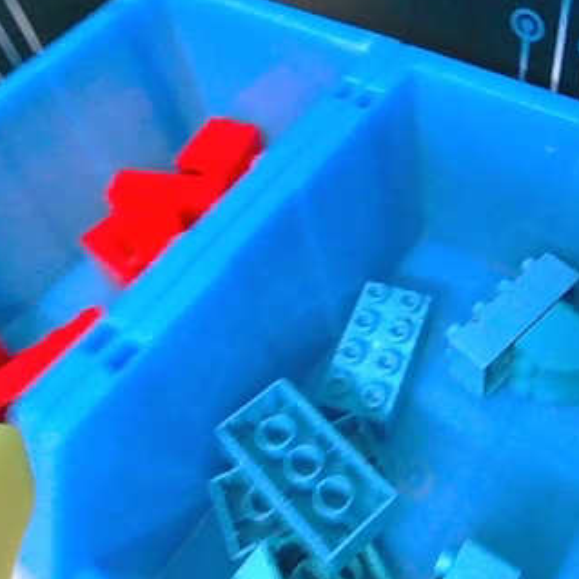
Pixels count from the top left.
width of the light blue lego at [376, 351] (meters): 0.032
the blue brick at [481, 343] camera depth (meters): 0.293
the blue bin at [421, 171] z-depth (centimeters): 33.1
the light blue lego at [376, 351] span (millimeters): 60
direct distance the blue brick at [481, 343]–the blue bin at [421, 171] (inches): 3.3
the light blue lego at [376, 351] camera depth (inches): 12.2
